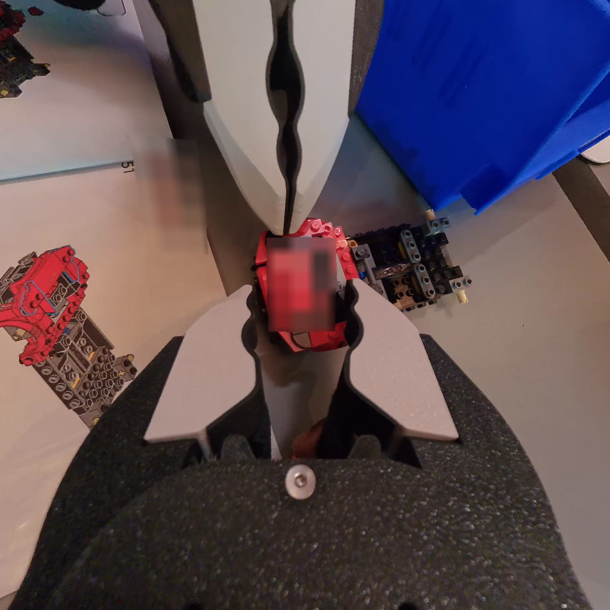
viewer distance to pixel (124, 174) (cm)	14.8
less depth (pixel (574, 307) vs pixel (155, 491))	pixel (155, 491)
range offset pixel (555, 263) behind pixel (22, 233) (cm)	6.7
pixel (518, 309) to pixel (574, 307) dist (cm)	5.1
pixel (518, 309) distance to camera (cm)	18.0
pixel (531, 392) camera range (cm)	16.6
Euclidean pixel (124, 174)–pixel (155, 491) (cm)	16.7
